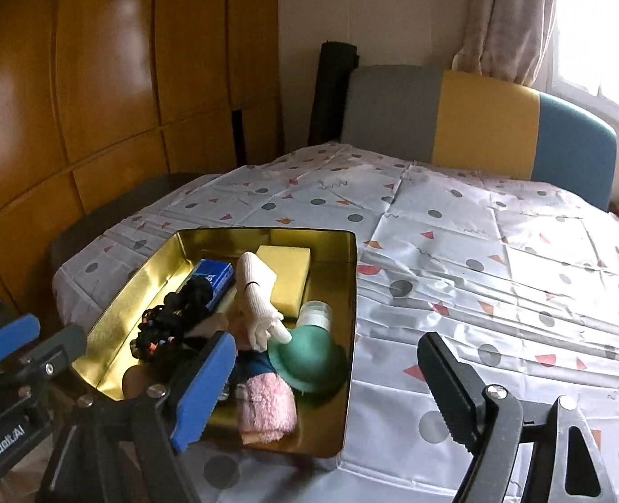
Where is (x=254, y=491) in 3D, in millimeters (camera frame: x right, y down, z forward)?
(-47, 187, 152)

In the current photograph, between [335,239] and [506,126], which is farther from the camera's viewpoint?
[506,126]

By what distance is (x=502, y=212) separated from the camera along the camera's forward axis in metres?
0.529

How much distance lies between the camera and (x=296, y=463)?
0.170 meters

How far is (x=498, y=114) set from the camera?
2.290 feet

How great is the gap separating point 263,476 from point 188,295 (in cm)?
19.7

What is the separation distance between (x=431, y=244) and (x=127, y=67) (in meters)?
1.051

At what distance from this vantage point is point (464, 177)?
0.760 meters

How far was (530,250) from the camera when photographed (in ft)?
1.314

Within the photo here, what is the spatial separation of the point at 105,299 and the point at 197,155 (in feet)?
2.851

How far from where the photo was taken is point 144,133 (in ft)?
2.620

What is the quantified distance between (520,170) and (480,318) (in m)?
0.762

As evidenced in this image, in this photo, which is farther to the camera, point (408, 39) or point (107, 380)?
point (408, 39)

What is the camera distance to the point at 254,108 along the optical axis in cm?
124.5

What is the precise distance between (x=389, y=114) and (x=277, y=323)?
96.3cm

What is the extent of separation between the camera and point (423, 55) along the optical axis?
914mm

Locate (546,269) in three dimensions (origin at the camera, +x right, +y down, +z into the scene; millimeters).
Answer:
(415, 29, 352)

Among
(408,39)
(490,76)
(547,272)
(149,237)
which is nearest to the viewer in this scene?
(547,272)

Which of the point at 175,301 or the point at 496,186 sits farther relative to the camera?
the point at 496,186

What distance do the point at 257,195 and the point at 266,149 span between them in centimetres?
91.7

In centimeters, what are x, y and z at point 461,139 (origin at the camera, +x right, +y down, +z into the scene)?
(52.5, -39.8, 80.5)

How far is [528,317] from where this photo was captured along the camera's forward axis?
27.7 cm

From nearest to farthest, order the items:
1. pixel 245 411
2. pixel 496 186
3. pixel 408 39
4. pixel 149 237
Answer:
pixel 245 411 → pixel 149 237 → pixel 496 186 → pixel 408 39
